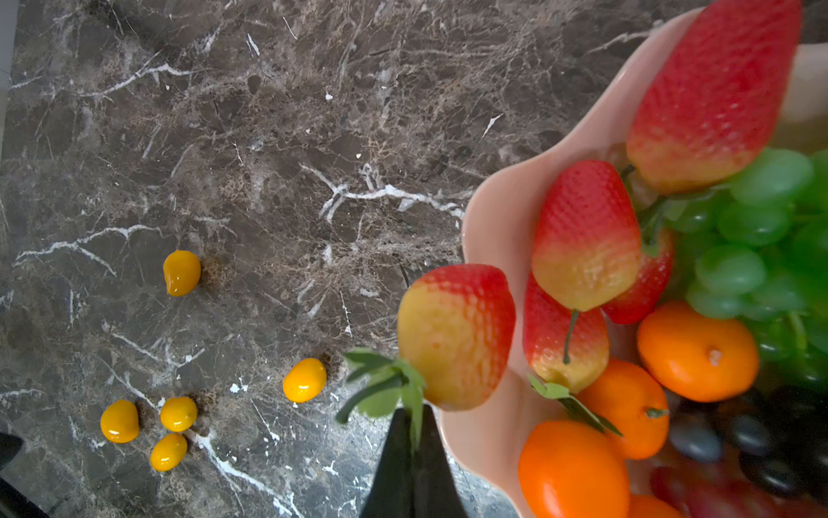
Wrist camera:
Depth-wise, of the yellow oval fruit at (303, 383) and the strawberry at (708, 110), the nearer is the strawberry.
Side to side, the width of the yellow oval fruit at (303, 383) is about 35 mm.
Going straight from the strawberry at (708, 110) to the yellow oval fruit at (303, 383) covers 251 mm.
